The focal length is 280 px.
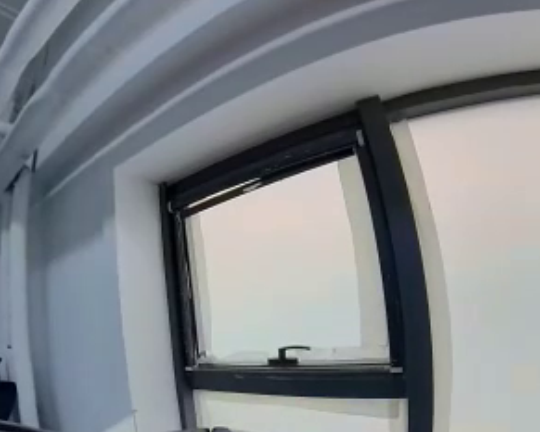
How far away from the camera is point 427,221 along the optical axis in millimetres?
887

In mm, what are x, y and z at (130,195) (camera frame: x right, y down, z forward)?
(-565, -107, 1097)

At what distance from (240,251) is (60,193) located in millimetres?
1048

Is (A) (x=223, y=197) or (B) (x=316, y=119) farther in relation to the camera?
(A) (x=223, y=197)

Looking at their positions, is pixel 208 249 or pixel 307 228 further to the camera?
pixel 208 249

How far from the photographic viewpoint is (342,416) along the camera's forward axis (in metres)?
0.798

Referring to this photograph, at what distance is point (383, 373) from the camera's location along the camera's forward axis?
756 mm

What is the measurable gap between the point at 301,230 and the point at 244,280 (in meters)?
0.299

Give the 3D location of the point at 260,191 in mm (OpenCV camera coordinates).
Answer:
(-36, -96, 1147)

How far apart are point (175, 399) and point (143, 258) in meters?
0.619

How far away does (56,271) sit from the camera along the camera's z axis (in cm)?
116.7

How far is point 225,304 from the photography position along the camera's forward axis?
1101 millimetres

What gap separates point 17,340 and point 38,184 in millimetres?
905

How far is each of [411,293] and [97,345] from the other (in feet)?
3.757

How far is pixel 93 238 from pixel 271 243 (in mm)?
742

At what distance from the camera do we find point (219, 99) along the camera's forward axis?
2.919ft

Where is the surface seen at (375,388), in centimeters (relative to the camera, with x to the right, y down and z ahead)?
(35.1, 50.8, 75.2)

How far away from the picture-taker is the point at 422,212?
900mm

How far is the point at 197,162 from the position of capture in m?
1.169

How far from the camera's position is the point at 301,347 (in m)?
0.934

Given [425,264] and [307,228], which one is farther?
[307,228]
